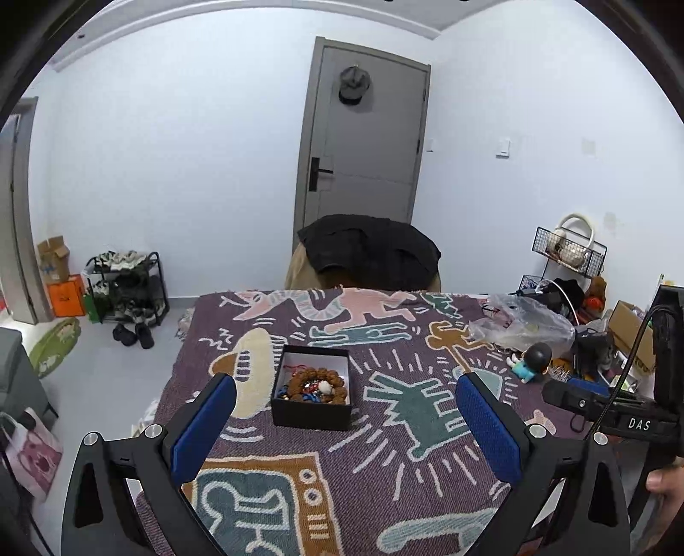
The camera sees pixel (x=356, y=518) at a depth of 22.1cm.
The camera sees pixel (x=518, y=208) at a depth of 97.2cm.
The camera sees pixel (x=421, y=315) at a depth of 65.8cm.
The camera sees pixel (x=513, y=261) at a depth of 103.4cm.
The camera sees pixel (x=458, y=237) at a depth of 142.8cm.
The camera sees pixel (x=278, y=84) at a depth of 127.2cm.
